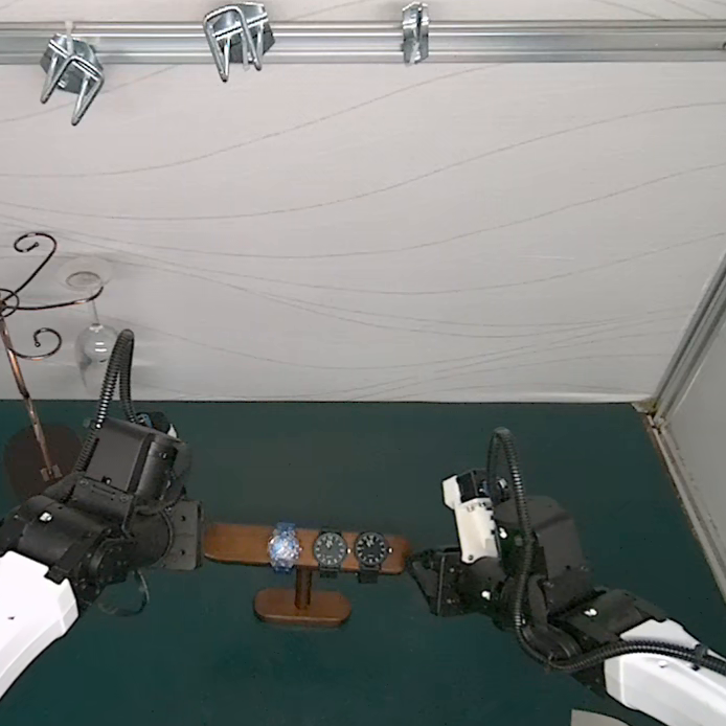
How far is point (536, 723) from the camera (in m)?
0.910
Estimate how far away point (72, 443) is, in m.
1.171
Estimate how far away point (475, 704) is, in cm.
92.3
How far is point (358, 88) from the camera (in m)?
0.873
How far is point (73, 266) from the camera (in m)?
0.926
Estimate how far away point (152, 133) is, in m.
0.912
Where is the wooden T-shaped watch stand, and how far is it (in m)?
(224, 542), 0.888 m
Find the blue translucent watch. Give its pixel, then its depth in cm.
(284, 548), 87.1 cm
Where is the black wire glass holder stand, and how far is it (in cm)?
(46, 461), 111.3 cm
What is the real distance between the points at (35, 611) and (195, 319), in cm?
74.2
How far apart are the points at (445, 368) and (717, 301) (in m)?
0.389
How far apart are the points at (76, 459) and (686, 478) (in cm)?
95.6
